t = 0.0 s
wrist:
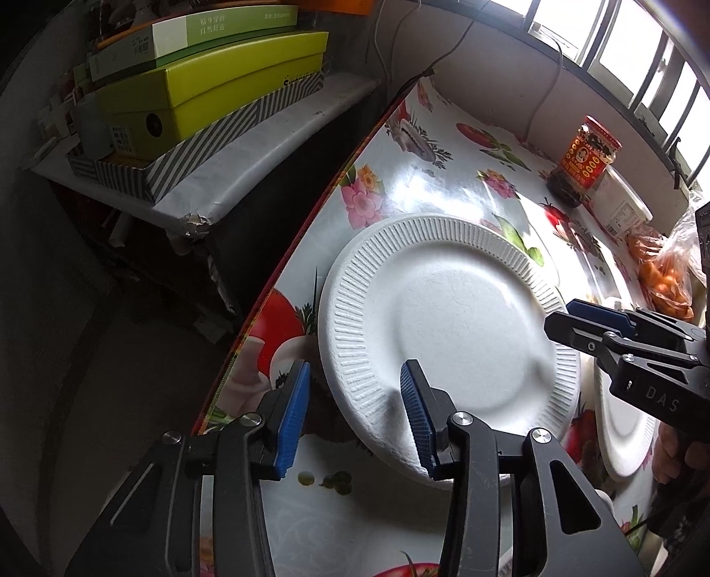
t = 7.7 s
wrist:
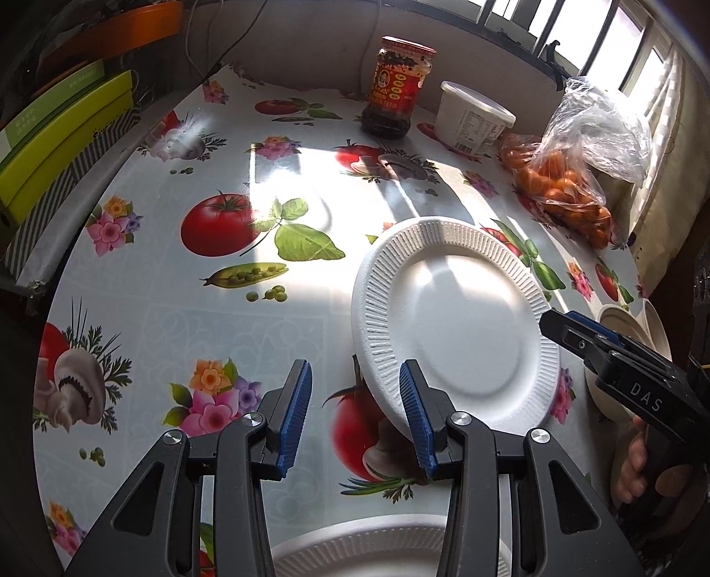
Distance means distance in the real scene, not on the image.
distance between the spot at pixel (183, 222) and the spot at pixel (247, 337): 11.5 centimeters
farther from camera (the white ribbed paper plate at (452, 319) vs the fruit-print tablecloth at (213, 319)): the white ribbed paper plate
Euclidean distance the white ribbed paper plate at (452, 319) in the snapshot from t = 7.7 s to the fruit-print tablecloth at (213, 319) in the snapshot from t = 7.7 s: 15.3 centimeters
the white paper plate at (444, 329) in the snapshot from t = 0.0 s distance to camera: 14.9 centimeters
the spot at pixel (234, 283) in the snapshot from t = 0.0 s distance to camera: 30.5 centimeters
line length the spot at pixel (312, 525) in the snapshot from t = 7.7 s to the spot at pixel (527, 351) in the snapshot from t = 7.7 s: 18.9 centimeters
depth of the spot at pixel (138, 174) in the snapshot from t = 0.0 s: 14.7 centimeters
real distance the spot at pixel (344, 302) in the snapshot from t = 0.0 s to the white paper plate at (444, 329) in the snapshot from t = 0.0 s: 6.0 centimeters
